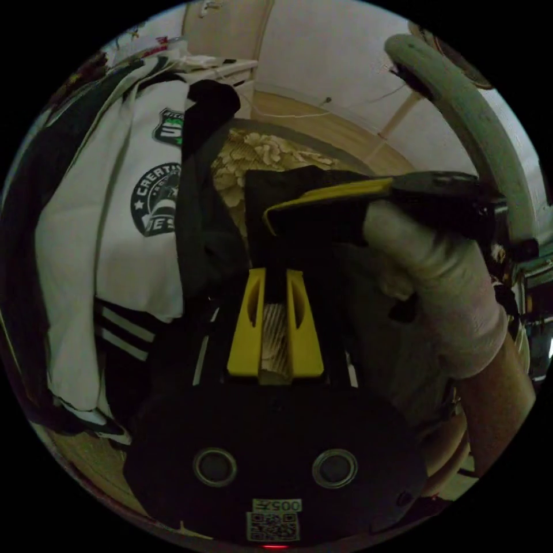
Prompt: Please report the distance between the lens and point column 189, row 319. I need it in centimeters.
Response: 19.4

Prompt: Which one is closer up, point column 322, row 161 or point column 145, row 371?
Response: point column 145, row 371

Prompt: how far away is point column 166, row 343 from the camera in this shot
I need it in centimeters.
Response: 17.2

